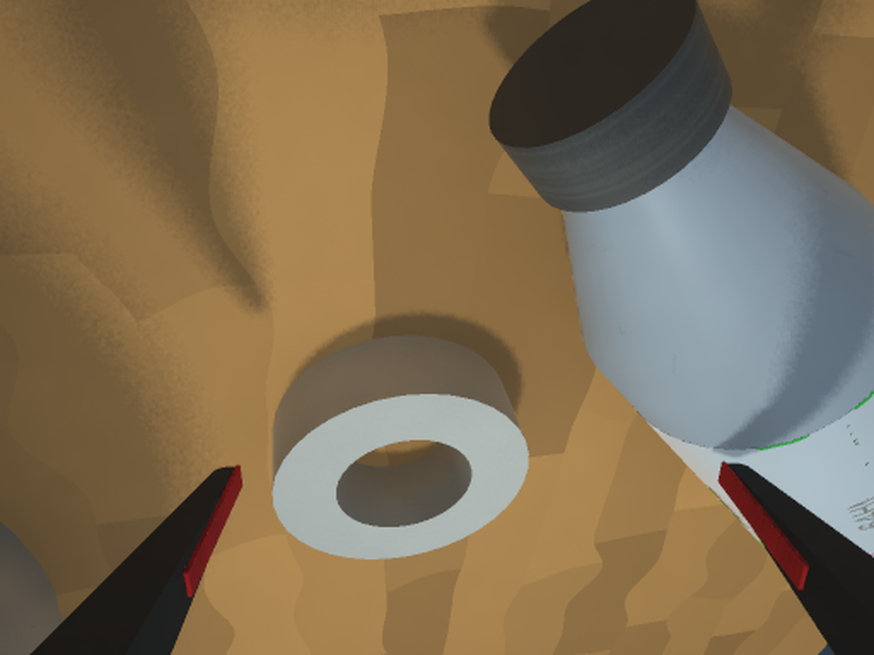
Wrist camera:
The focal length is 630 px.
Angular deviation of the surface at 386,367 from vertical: 0°
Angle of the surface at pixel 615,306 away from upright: 29°
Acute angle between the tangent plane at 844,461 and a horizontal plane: 1°
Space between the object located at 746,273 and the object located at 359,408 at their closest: 0.9 in
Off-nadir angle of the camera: 41°
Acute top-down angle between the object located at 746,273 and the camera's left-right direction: 52°
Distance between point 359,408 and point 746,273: 2.9 in
